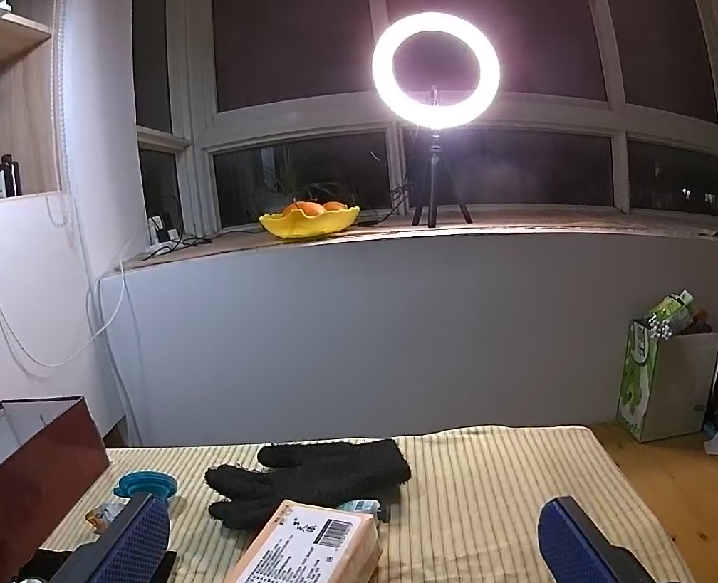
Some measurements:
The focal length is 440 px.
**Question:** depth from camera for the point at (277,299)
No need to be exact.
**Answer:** 0.84 m

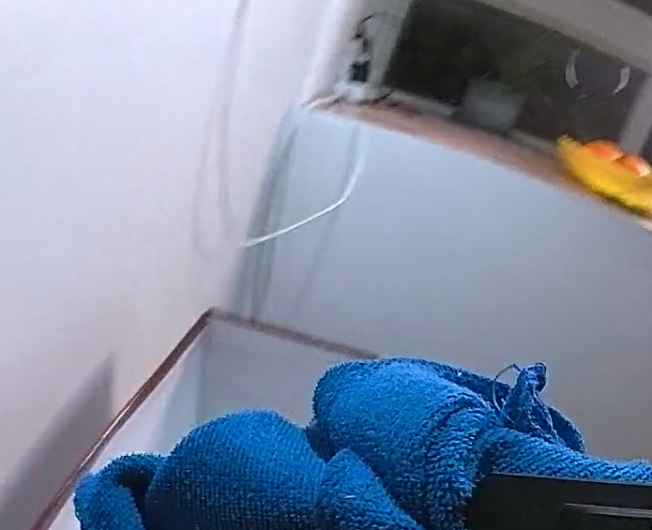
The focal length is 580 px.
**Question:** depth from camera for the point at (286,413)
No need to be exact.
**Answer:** 0.39 m

